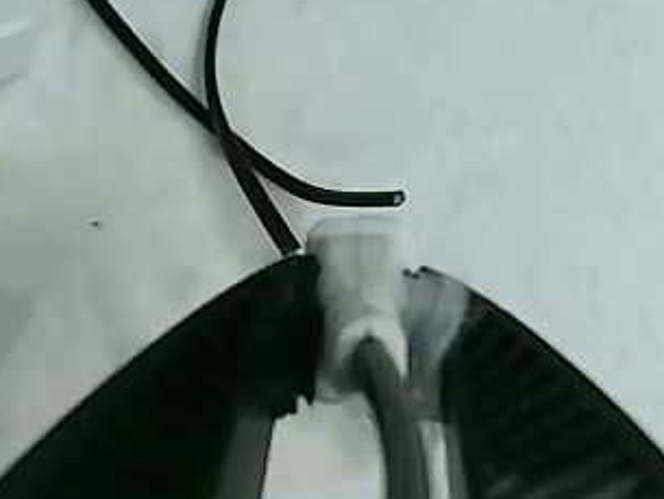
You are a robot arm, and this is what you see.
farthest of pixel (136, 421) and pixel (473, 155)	Pixel (473, 155)
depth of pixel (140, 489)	9.7 cm
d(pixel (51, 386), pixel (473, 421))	15.8 cm
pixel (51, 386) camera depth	24.1 cm
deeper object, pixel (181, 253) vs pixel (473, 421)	Pixel (181, 253)
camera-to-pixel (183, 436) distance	10.5 cm
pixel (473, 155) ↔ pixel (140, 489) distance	19.6 cm
